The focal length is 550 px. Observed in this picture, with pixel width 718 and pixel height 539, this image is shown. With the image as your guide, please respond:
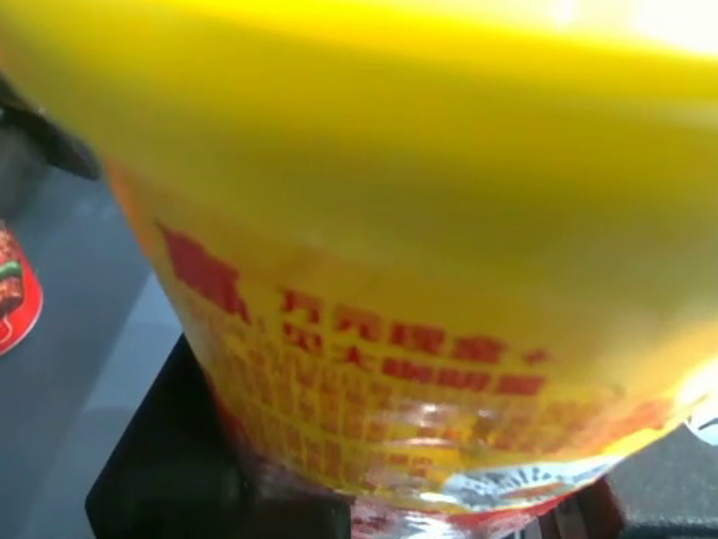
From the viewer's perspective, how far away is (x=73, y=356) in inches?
10.40

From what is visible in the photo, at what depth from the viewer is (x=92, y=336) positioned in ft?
0.897

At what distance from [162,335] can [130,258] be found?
0.057 meters

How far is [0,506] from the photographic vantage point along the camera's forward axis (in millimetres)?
216

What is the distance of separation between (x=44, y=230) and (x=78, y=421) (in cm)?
12.8

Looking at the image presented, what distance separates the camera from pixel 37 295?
0.905ft

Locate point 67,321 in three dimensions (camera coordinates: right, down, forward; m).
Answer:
(-0.152, 0.027, 0.276)

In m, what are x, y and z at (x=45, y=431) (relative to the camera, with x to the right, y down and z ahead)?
(-0.142, 0.073, 0.239)

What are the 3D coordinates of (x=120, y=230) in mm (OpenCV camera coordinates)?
(-143, -23, 320)

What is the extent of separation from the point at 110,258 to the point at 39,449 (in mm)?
113

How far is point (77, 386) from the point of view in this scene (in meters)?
0.255

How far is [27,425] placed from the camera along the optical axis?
0.239 meters

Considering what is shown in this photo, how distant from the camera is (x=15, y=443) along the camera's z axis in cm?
23.3

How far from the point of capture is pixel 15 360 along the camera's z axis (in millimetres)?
258

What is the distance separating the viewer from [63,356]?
0.864ft
